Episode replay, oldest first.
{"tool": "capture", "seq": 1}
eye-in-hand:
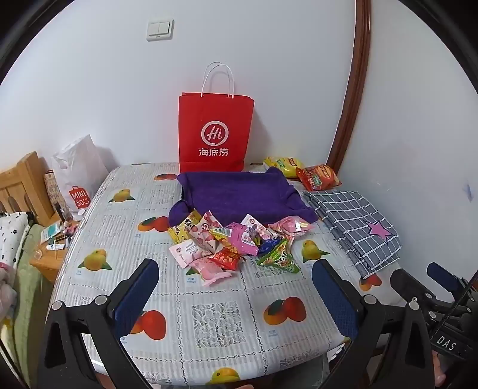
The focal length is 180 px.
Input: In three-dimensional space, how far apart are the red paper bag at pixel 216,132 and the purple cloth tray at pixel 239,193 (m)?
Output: 0.206 m
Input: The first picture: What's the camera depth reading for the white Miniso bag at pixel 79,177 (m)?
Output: 0.472 m
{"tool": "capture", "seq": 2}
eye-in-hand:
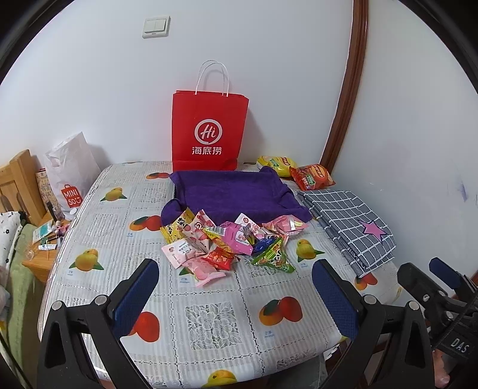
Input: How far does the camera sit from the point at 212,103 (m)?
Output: 0.474 m
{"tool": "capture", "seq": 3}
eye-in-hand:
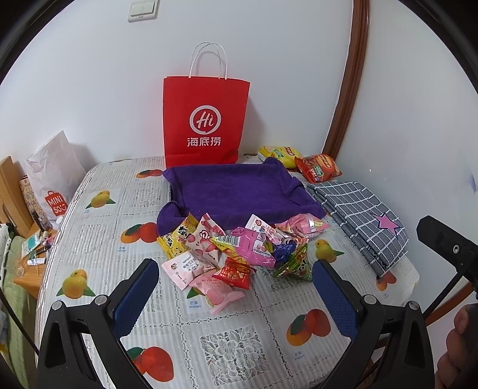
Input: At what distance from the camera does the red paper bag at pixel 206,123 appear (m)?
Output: 0.455 m
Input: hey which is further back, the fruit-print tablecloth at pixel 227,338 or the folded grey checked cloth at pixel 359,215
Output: the folded grey checked cloth
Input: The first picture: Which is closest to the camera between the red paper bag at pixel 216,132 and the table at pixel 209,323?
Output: the table
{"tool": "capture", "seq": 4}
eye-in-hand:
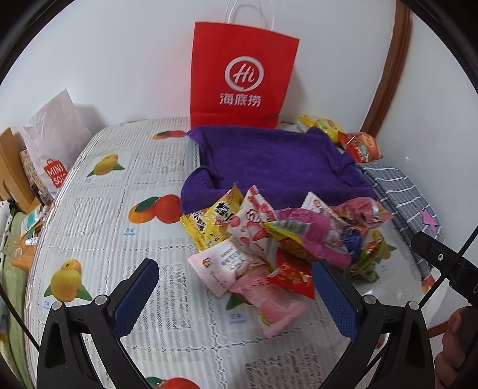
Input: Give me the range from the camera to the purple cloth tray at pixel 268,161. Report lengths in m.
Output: 0.358 m
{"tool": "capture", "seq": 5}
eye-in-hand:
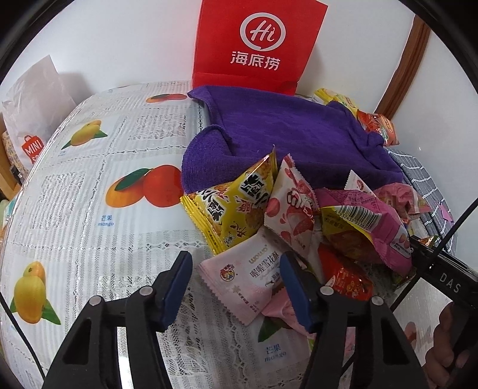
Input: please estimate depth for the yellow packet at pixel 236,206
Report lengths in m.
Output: 0.126 m
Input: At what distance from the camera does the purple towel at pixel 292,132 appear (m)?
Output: 0.270 m
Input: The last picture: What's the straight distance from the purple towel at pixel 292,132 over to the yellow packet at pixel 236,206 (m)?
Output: 0.210 m
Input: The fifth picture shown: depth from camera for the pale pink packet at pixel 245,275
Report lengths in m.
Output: 0.118 m
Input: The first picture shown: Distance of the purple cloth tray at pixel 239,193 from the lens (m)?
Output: 0.560 m
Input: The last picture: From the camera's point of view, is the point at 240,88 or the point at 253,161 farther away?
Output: the point at 240,88
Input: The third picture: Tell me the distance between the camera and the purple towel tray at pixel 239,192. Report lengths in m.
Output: 0.474 m
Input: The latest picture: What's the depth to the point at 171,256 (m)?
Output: 0.131 m
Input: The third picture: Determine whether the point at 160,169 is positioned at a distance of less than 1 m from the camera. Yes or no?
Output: yes
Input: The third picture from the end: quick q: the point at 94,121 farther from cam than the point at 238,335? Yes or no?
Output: yes
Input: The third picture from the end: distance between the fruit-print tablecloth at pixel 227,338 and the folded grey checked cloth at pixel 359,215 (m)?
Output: 0.445 m
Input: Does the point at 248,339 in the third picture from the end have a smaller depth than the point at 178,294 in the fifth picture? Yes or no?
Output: no
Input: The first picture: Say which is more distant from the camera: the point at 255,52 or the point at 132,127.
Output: the point at 132,127
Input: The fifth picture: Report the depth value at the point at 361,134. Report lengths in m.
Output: 0.297 m
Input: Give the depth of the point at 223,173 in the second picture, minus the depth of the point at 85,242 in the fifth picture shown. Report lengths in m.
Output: 0.465 m
